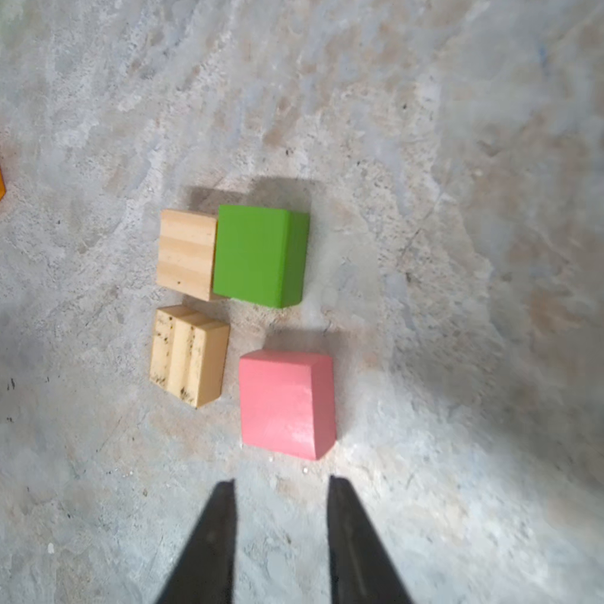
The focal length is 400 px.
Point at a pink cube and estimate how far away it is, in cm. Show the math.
Position in the image: (286, 403)
Endpoints: (239, 405), (334, 405)
Size in pixels = 334 - 239 = 95 px
Real size ≈ 3.3 cm
Depth = focal length × real size / size in pixels = 400 × 3.3 / 95 = 13.9 cm
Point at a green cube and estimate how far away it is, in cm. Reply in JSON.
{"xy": [258, 256], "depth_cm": 13.4}
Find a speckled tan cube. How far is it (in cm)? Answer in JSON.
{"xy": [188, 353], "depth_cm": 15.6}
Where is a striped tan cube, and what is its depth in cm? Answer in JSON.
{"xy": [187, 254], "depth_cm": 15.4}
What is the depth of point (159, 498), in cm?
19.4
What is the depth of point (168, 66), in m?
0.175
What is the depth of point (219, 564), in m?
0.068
